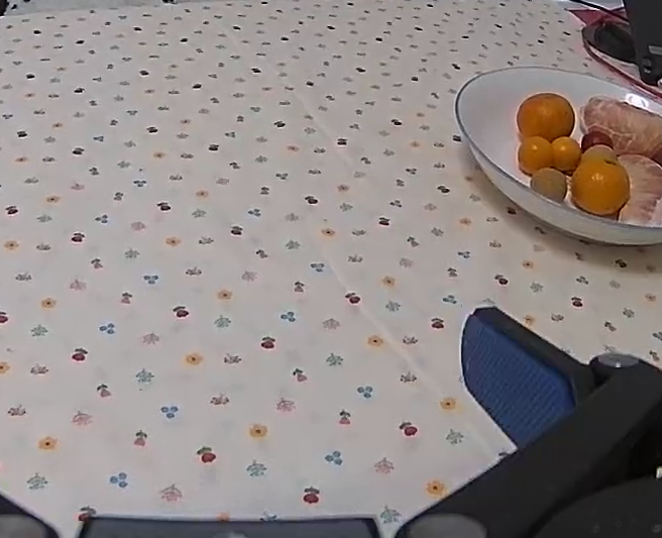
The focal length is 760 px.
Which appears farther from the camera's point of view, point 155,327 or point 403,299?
point 403,299

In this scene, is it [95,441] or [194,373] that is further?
[194,373]

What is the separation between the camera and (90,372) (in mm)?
322

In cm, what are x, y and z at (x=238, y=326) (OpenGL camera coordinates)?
(-4.4, -2.8, -35.9)

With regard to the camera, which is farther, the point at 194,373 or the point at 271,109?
the point at 271,109

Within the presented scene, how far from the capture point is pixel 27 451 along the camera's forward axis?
0.283m

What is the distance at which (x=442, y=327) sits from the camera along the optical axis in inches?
14.88

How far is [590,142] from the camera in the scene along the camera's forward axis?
1.651ft

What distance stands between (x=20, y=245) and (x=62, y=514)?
167mm

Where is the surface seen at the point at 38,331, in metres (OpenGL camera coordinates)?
(-0.135, -0.032, -0.333)

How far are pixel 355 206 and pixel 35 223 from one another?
0.186 m

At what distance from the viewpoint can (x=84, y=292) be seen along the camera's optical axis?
35.9cm

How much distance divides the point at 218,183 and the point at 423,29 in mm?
328

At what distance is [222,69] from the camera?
564mm

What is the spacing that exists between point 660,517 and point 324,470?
0.247 m

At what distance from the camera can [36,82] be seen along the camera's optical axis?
1.674 ft

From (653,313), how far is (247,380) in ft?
0.766

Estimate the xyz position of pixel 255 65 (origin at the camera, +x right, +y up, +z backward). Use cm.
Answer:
(-5.8, 16.0, -57.5)

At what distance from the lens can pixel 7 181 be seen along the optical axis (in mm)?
417

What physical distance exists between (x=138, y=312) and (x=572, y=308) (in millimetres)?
230

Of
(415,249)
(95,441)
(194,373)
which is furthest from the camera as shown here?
(415,249)

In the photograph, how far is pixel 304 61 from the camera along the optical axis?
1.953 ft

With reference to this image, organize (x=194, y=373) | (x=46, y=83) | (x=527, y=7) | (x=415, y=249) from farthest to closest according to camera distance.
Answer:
1. (x=527, y=7)
2. (x=46, y=83)
3. (x=415, y=249)
4. (x=194, y=373)
